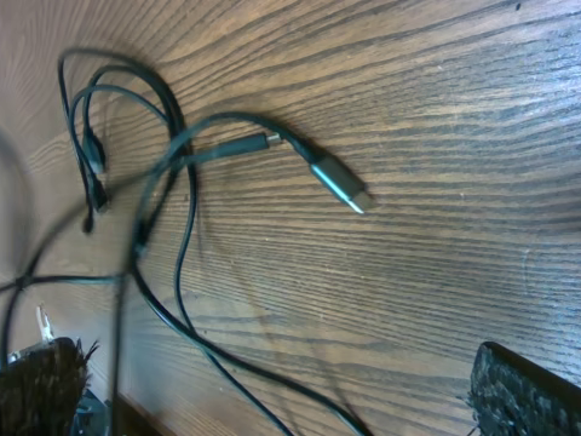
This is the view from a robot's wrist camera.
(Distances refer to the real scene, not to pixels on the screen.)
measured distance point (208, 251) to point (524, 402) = 21.6 cm
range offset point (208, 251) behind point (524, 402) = 19.0 cm
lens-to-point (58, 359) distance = 8.2 cm
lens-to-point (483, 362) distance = 9.2 cm
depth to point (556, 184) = 11.4 cm
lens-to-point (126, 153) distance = 32.0 cm
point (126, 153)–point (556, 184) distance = 29.9 cm
